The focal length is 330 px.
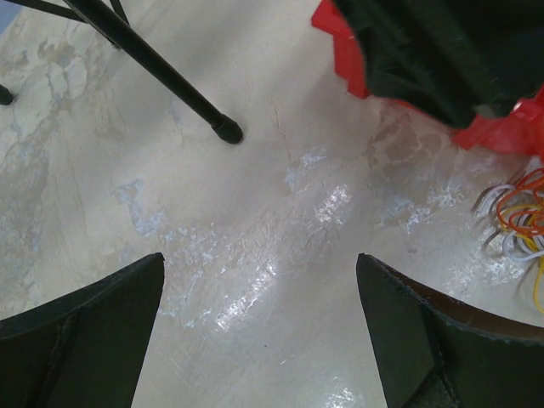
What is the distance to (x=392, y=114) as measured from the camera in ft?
0.87

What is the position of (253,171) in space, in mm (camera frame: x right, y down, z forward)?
(-20, -30, 284)

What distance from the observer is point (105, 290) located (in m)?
0.10

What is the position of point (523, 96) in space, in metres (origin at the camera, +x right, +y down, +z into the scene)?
(0.086, -0.038, 0.114)

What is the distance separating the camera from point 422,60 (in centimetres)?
12.1

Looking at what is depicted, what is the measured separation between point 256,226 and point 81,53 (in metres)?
0.26

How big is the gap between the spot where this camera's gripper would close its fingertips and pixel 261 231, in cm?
12.9

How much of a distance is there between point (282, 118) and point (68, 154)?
21.7cm

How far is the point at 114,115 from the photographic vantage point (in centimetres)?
32.0

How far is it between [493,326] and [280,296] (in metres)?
0.21

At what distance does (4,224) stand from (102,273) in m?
0.13

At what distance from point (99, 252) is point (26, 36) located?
25.3 cm

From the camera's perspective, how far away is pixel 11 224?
33.1cm

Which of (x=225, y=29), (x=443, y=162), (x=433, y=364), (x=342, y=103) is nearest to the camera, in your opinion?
(x=433, y=364)

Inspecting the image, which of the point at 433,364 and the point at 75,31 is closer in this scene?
the point at 433,364

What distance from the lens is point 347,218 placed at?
264 mm

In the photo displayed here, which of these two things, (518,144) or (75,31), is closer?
(518,144)

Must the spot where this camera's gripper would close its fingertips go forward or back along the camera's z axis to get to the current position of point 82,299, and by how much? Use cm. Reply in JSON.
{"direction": "back", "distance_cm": 5.7}

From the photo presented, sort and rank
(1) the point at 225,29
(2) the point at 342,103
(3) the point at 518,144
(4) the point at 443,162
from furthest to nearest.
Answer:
(1) the point at 225,29
(2) the point at 342,103
(4) the point at 443,162
(3) the point at 518,144

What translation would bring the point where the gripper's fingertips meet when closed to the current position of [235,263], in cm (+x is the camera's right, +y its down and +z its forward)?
(-2.7, 2.3, 13.1)

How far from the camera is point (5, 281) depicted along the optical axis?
325 millimetres

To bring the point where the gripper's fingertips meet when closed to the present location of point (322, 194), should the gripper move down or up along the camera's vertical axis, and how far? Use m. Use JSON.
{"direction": "up", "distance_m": 0.035}

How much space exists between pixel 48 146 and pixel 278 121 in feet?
0.78

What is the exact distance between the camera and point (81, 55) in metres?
0.34

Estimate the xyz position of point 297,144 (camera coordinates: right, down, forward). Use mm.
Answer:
(17, -52, 278)

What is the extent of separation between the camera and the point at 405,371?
0.09 m
